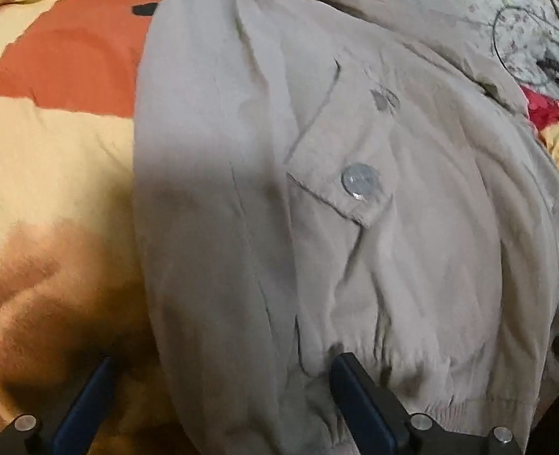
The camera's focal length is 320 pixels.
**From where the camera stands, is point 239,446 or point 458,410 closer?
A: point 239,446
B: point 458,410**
A

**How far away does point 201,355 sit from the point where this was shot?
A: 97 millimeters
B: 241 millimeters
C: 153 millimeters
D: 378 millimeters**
A

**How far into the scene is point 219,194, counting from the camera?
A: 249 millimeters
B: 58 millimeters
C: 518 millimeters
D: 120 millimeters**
D

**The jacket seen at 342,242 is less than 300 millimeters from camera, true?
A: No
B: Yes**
B

